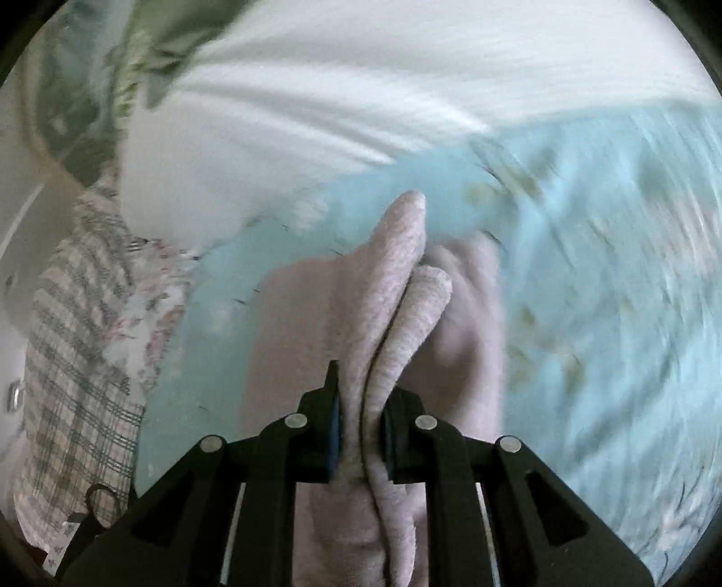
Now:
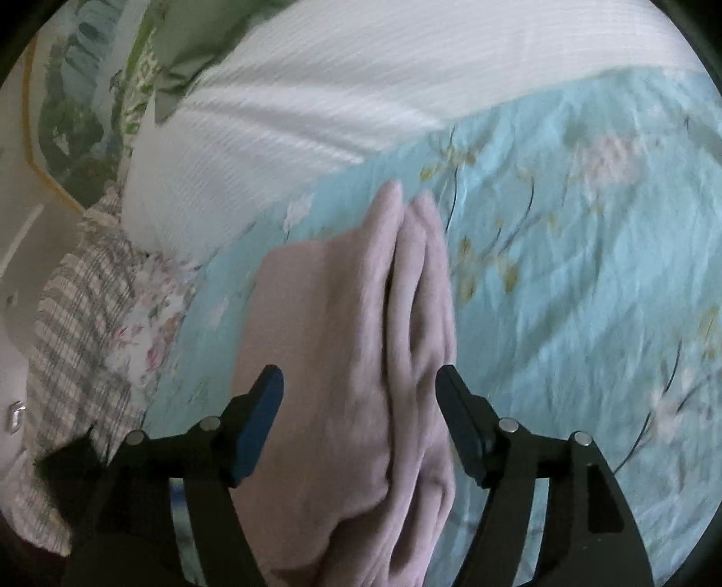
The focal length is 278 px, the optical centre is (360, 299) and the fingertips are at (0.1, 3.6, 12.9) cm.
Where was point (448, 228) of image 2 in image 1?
[504, 286]
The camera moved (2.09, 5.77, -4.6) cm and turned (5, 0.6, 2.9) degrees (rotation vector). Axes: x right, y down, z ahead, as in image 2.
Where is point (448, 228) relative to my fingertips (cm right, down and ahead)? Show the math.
In image 1: (504, 286)
Lens distortion: large, but it has little effect on this depth
Corrected for the turn = (504, 286) rotated by (-5, -0.6, -2.9) degrees = (500, 303)
Parallax in y = 303 - 228 = 75 px
Pixels from centre = 303 - 299 = 4 px
Depth = (focal length * move down - pixels from centre * move ahead) / parallax = (278 * 5.77 - 4 * (-4.6)) / 75 = (1604.06 - (-18.4)) / 75 = 1622.46 / 75 = 21.6 cm
Right of the camera: about 7.3 cm
Down from the camera: about -5.9 cm
From the fingertips = (right, down, depth) - fingertips = (7.3, -5.9, 21.6) - (0.1, 3.6, 12.9) = (7.2, -9.5, 8.7) cm
Between the fingers? no
